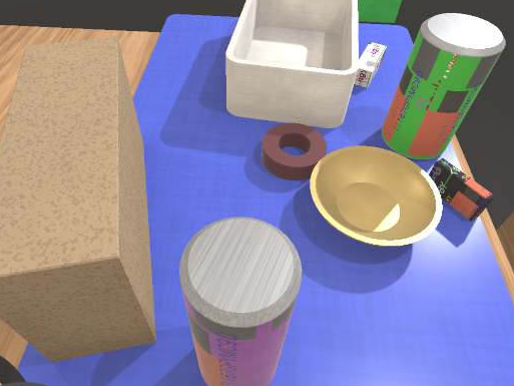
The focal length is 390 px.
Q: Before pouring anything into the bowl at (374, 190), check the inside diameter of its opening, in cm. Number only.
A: 10.0
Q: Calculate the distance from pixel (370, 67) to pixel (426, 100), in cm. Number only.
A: 13.4
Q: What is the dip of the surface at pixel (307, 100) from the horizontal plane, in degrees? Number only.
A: 90
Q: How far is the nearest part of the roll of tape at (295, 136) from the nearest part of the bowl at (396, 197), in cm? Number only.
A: 0.8
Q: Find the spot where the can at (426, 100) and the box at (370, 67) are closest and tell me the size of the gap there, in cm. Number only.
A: 6.2
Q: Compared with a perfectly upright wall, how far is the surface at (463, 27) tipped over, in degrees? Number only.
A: 90
